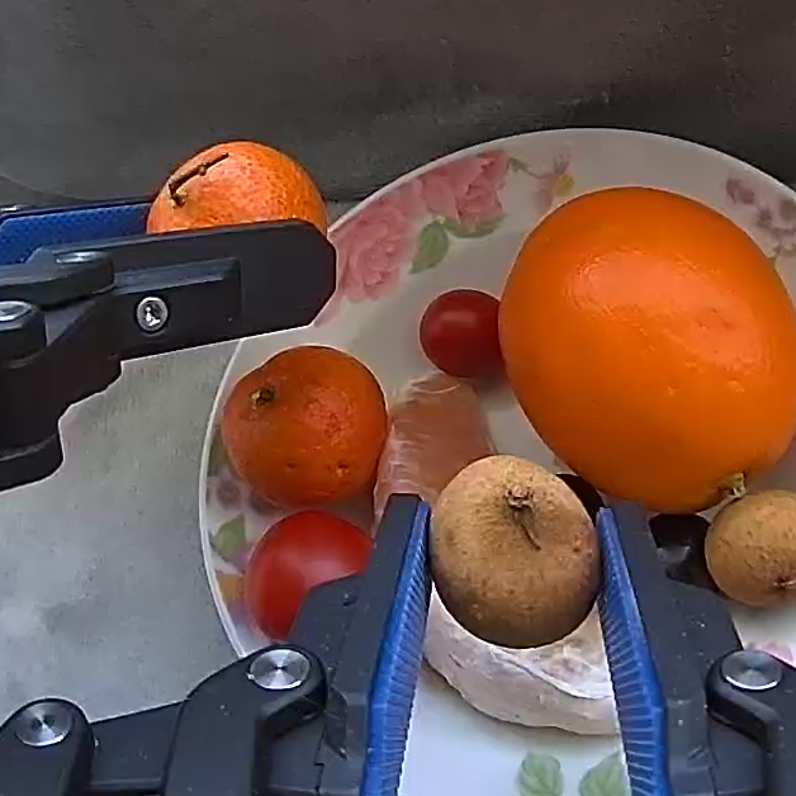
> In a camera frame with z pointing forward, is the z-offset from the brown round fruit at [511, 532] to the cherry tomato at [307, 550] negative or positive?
positive
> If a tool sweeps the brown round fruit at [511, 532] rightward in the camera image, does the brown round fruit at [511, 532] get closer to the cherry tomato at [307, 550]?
no
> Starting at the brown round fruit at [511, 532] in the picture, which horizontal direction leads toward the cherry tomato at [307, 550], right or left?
left
